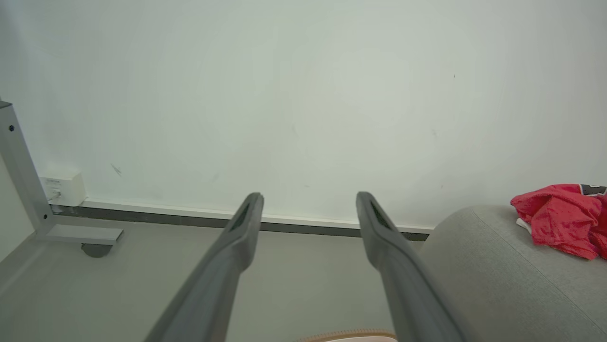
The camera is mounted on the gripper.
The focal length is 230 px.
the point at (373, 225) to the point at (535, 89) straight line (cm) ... 92
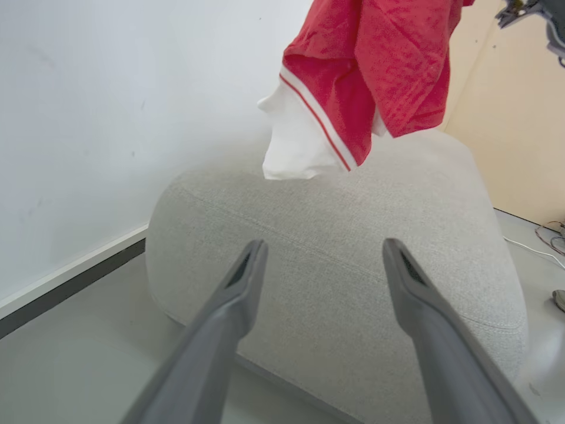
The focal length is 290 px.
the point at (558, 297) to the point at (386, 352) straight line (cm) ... 90
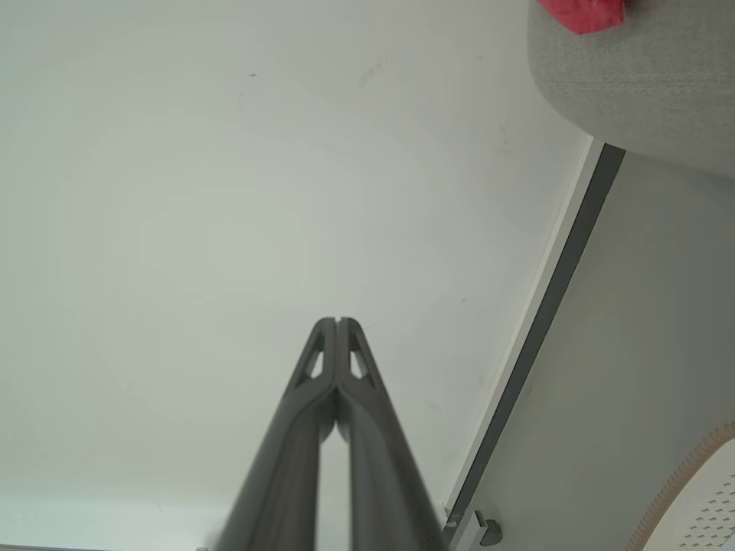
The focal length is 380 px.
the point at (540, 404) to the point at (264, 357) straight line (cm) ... 58
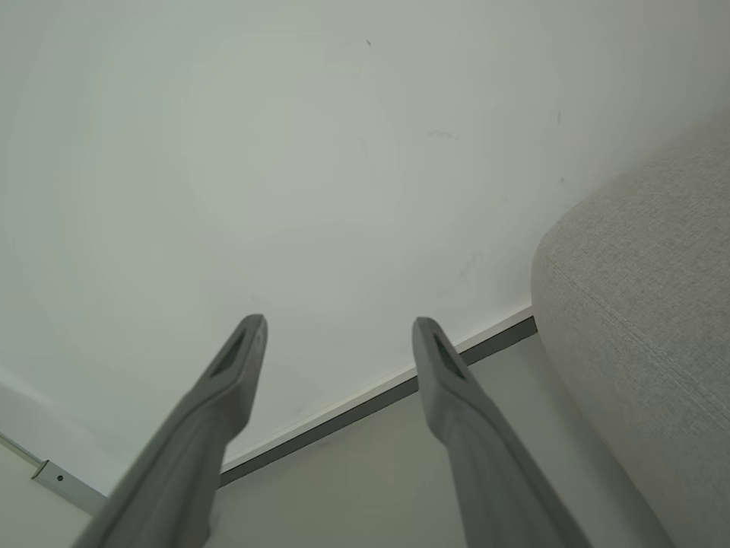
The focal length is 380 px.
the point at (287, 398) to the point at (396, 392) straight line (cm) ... 24
